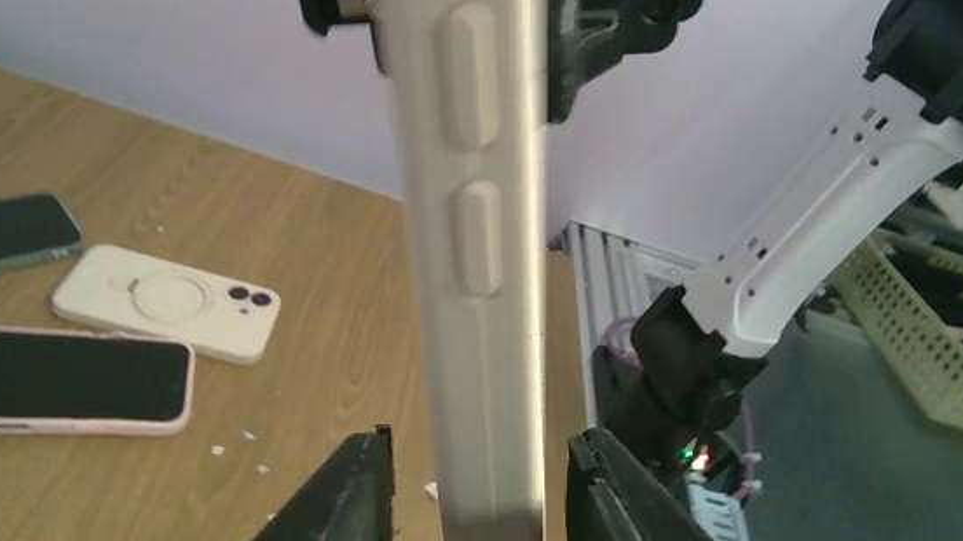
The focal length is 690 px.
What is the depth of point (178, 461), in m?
0.428
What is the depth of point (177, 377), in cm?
46.1
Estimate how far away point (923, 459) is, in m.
0.695
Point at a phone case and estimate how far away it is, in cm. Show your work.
Pixel: (129, 290)
Opposite edges: (67, 276), (271, 329)
Span in pixels = sqrt((271 - 67)^2 + (329 - 276)^2) = 211 px
Real span: about 15.1 cm
Depth = focal length * real span / span in pixels = 690 * 15.1 / 211 = 49.4 cm
